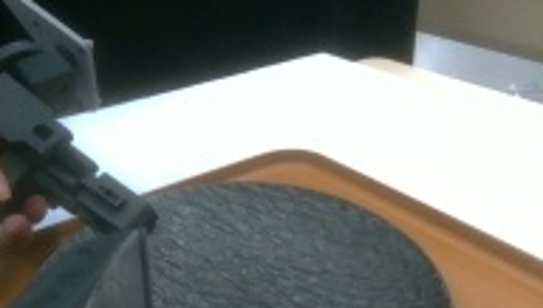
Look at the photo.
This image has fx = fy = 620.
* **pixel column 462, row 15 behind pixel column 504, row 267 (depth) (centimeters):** 108
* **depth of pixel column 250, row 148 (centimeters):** 53
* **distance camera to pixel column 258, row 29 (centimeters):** 94
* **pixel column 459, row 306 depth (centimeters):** 32
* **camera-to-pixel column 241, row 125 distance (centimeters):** 57
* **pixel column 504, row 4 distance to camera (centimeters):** 134
